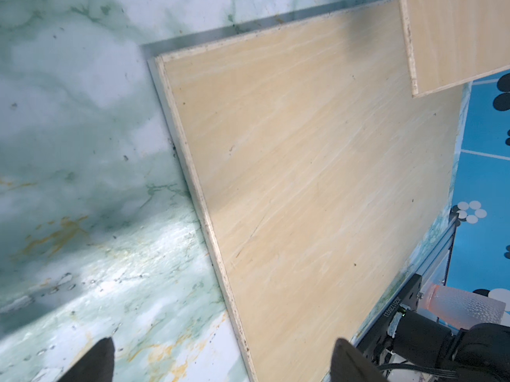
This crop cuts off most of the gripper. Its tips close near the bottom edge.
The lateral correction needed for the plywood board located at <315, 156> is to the right.
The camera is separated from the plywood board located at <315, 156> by 19.0 cm.
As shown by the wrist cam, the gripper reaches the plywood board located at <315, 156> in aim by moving up.
